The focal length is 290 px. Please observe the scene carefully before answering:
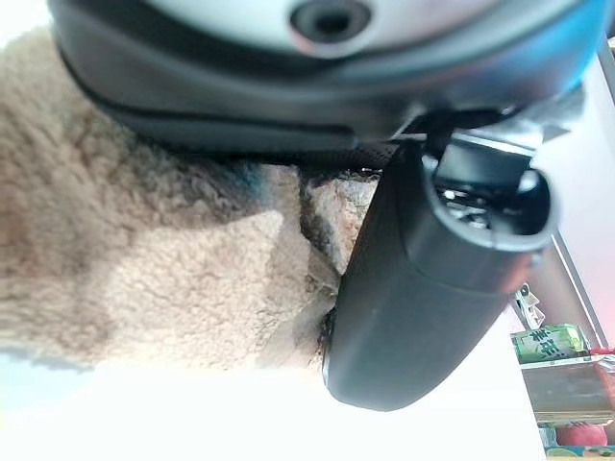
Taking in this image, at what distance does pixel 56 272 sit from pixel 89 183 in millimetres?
24

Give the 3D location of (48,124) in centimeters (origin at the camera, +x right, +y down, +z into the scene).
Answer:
(-5.7, -2.5, 6.1)

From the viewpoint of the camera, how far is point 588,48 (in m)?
0.042

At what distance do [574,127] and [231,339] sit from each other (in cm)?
10.0

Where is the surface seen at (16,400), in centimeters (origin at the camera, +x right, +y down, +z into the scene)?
(-8.5, 4.4, 8.0)

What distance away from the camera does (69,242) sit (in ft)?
0.232

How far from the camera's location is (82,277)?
0.242 feet

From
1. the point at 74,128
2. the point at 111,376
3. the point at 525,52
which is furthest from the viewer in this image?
the point at 111,376

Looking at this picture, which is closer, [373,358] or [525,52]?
[525,52]

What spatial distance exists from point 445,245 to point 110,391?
0.349ft

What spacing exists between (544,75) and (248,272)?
7.7cm

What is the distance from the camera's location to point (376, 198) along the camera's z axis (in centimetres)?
7.3

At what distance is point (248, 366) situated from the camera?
100 mm

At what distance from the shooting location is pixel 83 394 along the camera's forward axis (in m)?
0.088

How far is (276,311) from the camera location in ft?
0.296

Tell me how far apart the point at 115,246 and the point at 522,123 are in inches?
3.70

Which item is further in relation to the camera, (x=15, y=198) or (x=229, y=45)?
(x=15, y=198)

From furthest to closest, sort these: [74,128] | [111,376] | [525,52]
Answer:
[111,376] → [74,128] → [525,52]

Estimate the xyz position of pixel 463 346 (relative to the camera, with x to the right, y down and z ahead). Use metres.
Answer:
(0.035, 0.025, 0.071)

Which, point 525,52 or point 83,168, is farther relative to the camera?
point 83,168

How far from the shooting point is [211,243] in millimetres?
81

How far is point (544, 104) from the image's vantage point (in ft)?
0.165

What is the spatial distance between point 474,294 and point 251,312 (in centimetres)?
6.1
